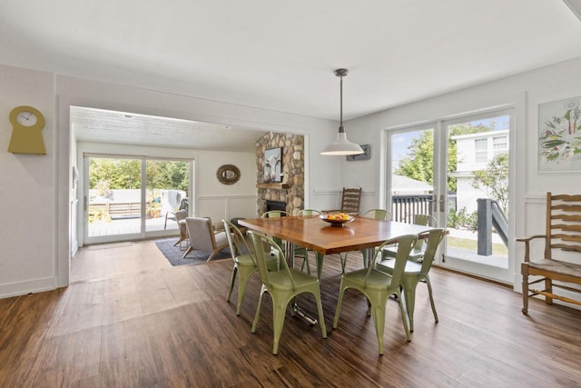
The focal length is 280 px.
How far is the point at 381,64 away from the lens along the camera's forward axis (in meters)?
2.81

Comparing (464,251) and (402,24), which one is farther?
(464,251)

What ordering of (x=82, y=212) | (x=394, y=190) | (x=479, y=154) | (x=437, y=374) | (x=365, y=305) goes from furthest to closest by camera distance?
(x=82, y=212), (x=394, y=190), (x=479, y=154), (x=365, y=305), (x=437, y=374)

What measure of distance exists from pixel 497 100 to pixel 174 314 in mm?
4100

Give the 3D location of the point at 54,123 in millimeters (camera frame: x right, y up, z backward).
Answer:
(-2565, 768, -3043)

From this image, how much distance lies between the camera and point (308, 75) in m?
3.12

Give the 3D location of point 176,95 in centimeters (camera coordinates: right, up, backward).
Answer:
(-151, 130, -371)

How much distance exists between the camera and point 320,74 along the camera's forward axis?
10.2 feet

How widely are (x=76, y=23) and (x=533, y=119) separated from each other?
14.1ft

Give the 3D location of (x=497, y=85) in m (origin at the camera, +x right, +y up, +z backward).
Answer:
(2.38, 1.24, -3.23)

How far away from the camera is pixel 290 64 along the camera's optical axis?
2824mm

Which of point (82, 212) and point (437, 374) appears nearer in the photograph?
point (437, 374)

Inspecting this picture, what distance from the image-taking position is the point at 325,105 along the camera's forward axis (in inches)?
170

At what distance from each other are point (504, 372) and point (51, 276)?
13.7ft

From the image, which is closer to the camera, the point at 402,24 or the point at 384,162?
the point at 402,24

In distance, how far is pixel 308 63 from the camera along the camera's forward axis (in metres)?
2.80

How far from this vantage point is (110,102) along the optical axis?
328 cm

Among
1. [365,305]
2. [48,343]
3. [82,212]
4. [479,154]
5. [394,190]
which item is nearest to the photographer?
[48,343]

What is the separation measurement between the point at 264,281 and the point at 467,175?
3.05 metres

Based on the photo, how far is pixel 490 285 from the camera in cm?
323

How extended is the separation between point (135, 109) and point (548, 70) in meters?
4.56

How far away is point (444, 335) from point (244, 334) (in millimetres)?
1538

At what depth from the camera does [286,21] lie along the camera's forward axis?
2.09 meters
